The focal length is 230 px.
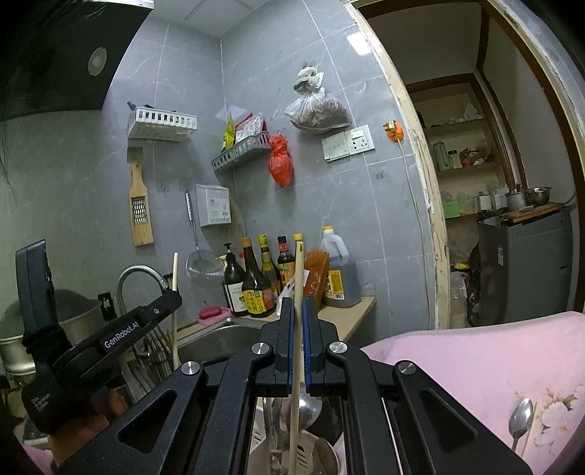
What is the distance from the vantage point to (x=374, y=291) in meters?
0.694

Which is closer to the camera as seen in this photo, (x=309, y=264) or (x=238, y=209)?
(x=309, y=264)

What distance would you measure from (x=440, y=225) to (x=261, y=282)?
593 mm

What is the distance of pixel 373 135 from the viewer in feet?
2.000

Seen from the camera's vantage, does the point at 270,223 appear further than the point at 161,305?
Yes

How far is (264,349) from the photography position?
78mm

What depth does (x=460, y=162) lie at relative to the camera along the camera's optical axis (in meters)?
1.395

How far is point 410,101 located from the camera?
54.6cm

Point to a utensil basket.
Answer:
(307, 453)

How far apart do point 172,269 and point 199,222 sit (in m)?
0.211

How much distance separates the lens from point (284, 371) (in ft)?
0.238

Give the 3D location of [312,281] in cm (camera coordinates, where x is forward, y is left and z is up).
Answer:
(66.4, -5.5, -10.5)

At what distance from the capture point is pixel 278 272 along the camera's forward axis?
82.8 centimetres

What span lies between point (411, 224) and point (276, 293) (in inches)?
19.89

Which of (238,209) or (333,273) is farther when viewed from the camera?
(238,209)

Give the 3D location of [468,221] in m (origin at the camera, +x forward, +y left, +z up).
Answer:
(1.443, -1.462, 0.207)

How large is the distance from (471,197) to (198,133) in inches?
78.26

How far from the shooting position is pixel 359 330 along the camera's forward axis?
0.740m
